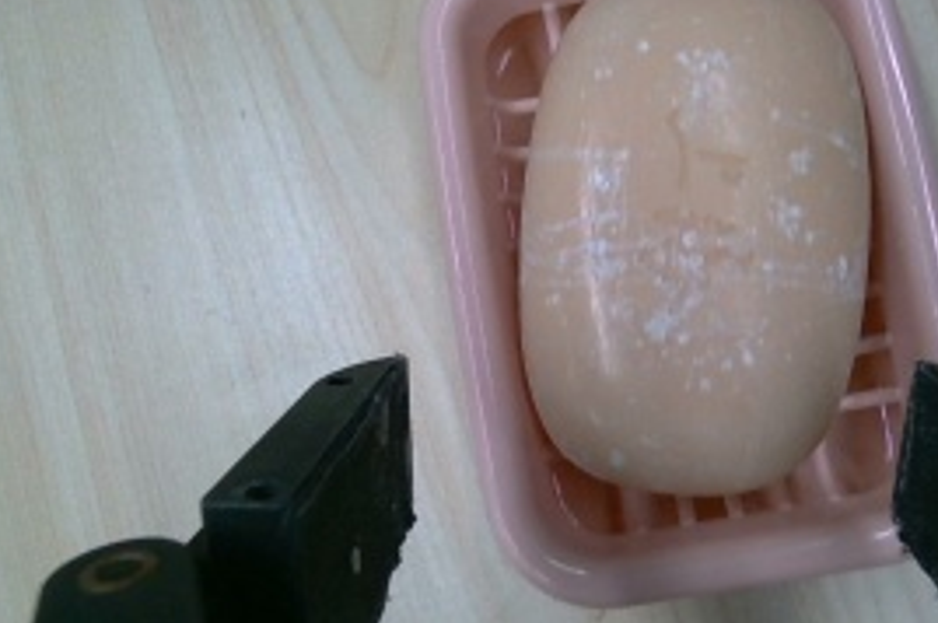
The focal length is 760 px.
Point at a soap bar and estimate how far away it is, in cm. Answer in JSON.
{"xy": [698, 169], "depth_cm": 11.7}
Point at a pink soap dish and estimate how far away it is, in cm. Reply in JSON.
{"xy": [610, 547], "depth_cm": 12.8}
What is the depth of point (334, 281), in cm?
16.6
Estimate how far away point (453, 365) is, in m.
0.162
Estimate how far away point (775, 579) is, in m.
0.123
